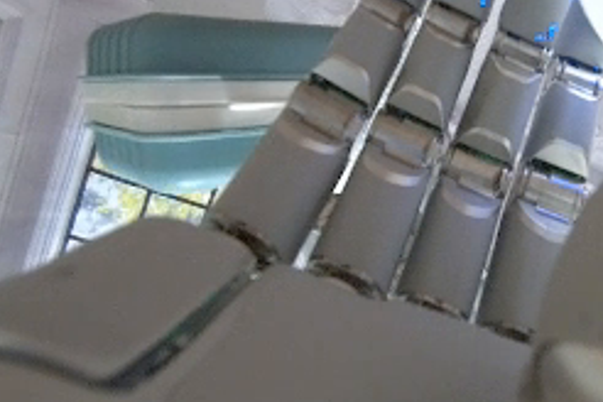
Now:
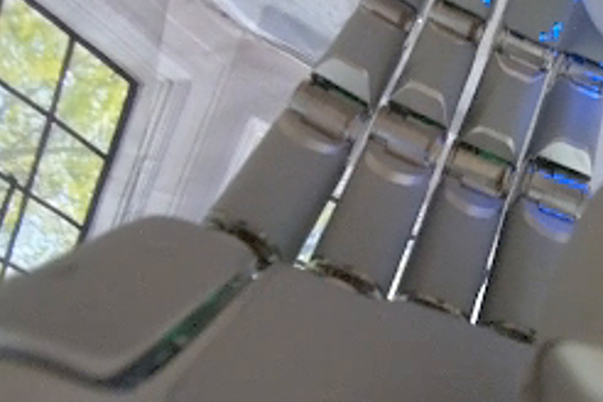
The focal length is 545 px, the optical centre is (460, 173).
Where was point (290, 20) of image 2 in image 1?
out of view
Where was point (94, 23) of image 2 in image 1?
out of view
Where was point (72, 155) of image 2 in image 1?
out of view
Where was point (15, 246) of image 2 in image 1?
out of view
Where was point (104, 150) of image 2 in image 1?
out of view
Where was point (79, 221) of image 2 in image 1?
out of view
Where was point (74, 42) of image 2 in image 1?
out of view
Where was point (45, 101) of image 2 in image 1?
out of view
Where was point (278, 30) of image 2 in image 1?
out of view
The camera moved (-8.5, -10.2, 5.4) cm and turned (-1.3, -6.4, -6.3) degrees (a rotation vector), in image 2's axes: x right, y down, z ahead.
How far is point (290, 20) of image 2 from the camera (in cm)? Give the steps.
In image 1: out of view, so can't triangulate
Depth by eye ~ 45.0 cm
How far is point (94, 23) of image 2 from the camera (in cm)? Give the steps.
In image 1: out of view, so can't triangulate
Depth by eye ~ 43.2 cm
